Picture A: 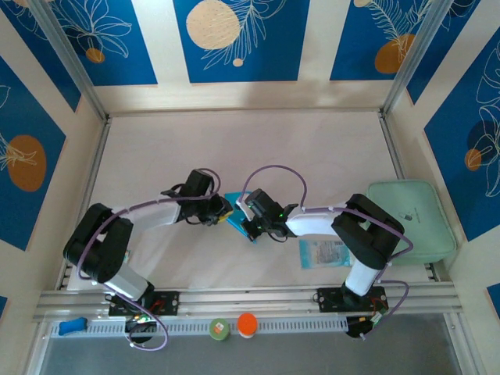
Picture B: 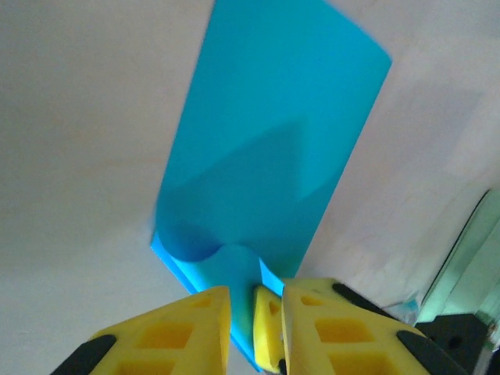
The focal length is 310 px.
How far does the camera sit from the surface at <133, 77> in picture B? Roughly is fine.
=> 0.08 m
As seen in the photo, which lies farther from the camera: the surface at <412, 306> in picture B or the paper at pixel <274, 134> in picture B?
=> the surface at <412, 306> in picture B
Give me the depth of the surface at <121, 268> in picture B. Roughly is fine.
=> 0.11 m
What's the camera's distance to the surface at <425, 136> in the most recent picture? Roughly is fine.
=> 0.22 m
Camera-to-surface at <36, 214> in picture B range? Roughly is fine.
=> 0.08 m
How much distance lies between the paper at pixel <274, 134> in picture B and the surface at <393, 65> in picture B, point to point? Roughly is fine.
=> 0.08 m
